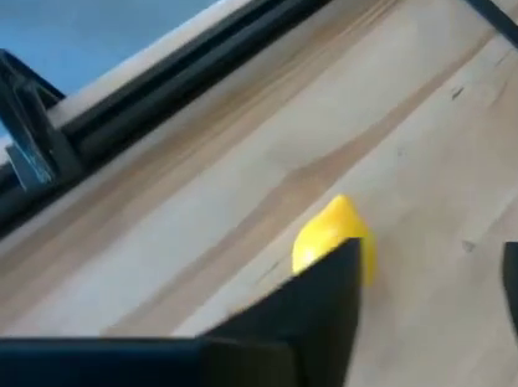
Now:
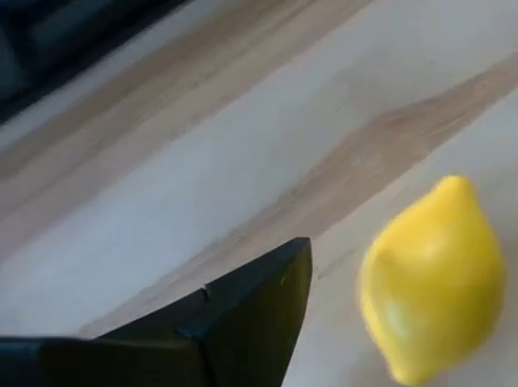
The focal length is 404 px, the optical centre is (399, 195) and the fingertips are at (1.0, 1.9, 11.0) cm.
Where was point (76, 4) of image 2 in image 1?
[107, 125]
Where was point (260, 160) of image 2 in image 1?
[221, 206]
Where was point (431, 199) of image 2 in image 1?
[327, 208]
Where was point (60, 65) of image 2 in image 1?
[94, 161]
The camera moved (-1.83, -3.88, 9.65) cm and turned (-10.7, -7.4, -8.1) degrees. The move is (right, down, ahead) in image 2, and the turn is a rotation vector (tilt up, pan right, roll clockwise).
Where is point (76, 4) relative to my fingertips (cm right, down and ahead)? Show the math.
In image 1: (107, 125)
Lens distortion: small
Without the rotation = (107, 125) rotated by (10.7, 7.4, 8.1) degrees = (183, 16)
Disparity in x = 183 − 76 = 107 px
Pixels from centre = 183 − 399 = -216 px
Depth = (focal length × move right − pixels from centre × move ahead) / disparity = (404 × (-1.83) − (-216) × 9.65) / 107 = (-739.32 − (-2084.4)) / 107 = 1345.08 / 107 = 12.6 cm
Right of the camera ≈ -10.3 cm
Down from the camera ≈ -6.0 cm
Offset = (right, down, depth) − fingertips = (-10.3, -6.0, 12.6) − (1.0, 1.9, 11.0) = (-11.3, -7.9, 1.6) cm
Between the fingers? no
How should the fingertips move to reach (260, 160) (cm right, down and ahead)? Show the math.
In image 1: (221, 206)
Lens distortion: small
Without the rotation = (221, 206) rotated by (10.7, 7.4, 8.1) degrees = (283, 110)
Disparity in y = 110 − 160 = -50 px
Pixels from centre = 110 − 195 = -85 px
Depth = (focal length × move down − pixels from centre × move ahead) / disparity = (404 × (-3.88) − (-85) × 9.65) / (-50) = (-1567.52 − (-820.25)) / (-50) = -747.27 / (-50) = 14.9 cm
Right of the camera = (x − centre x) × depth / focal length = (260 − 399) × 14.9 / 404 = -5.1 cm
Down from the camera = (y − centre y) × depth / focal length = (160 − 195) × 14.9 / 404 = -1.3 cm
Offset = (right, down, depth) − fingertips = (-5.1, -1.3, 14.9) − (1.0, 1.9, 11.0) = (-6.1, -3.2, 3.9) cm
Between the fingers? no
